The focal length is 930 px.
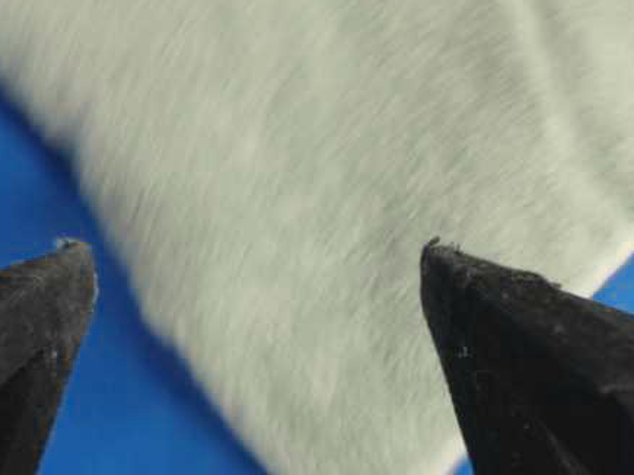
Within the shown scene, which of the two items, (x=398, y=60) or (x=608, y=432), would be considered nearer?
(x=608, y=432)

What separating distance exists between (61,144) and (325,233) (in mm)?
79

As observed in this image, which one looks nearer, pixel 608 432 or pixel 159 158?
pixel 608 432

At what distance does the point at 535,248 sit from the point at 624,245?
28mm

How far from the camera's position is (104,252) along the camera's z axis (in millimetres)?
273

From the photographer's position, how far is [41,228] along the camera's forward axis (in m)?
0.268

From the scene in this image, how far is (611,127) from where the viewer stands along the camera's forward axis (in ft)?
0.908

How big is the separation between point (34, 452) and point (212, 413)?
0.459 feet

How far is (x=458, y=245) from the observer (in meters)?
0.267

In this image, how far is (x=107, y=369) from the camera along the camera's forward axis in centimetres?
27.0

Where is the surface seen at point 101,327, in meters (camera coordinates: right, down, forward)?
(-0.064, 0.026, 0.270)

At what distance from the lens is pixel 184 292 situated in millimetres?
249

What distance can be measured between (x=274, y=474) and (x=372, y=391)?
0.117 feet

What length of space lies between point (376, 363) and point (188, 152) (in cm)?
7.8

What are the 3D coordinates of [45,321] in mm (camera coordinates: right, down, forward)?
(-41, 13, 138)

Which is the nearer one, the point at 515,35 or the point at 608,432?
the point at 608,432

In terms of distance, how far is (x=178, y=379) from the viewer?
27.4 cm

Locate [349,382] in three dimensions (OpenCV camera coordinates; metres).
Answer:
(0.009, 0.039, 0.254)

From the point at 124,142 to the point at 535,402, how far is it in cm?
16.6

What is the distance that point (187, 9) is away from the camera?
10.37 inches

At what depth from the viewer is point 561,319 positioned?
0.392 ft
